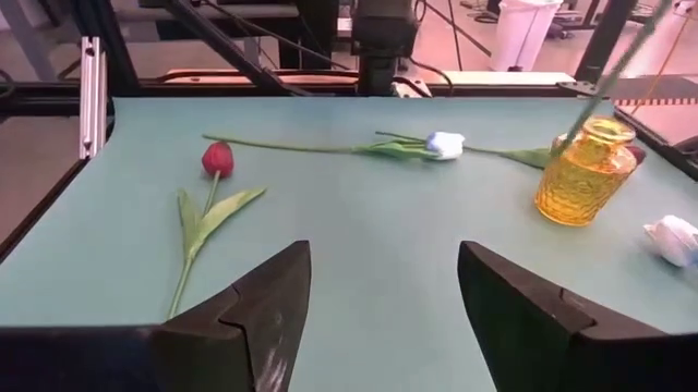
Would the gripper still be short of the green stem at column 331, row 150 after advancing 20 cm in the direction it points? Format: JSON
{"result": true}
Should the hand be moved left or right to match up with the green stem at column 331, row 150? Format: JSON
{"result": "left"}
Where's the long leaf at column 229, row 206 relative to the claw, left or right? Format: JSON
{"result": "left"}
